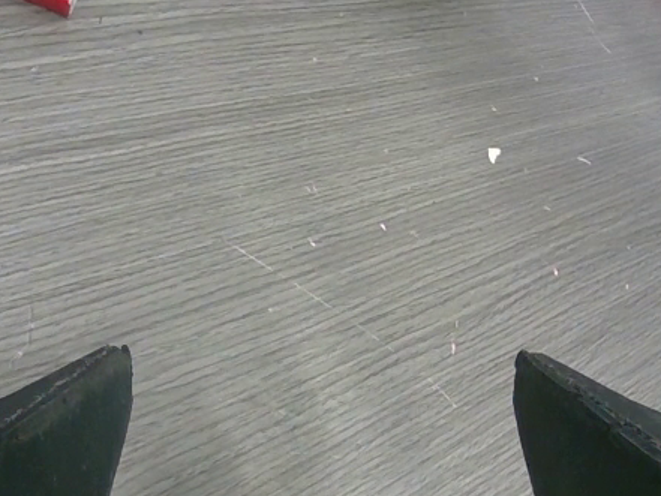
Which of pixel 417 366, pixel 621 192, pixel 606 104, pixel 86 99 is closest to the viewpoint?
pixel 86 99

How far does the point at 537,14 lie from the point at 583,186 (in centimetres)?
10.4

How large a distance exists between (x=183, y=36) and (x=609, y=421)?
20.9 cm

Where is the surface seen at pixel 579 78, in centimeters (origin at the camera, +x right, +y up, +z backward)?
(13.6, 9.2, -36.0)

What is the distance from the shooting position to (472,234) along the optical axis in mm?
280

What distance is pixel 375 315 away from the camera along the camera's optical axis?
24.3 centimetres

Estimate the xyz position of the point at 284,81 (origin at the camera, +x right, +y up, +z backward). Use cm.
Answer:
(-1.8, 6.6, -26.3)

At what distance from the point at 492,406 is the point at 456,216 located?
0.268 feet

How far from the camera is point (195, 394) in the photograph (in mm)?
200

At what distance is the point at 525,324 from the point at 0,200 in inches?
8.08

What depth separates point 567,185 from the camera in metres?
0.322

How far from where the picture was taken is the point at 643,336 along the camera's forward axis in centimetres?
30.8

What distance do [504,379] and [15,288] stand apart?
7.18 inches

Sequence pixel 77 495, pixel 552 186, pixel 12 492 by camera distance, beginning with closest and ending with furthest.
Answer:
pixel 12 492
pixel 77 495
pixel 552 186

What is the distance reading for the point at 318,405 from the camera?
218 millimetres

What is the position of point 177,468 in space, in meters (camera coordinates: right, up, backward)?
(-0.046, -0.066, -0.190)

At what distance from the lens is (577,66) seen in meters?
0.364

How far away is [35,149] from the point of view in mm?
207

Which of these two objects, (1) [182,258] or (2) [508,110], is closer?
(1) [182,258]

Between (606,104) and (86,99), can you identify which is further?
(606,104)

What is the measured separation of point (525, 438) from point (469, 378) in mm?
115

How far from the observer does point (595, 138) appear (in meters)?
0.347

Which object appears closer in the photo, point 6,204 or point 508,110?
point 6,204
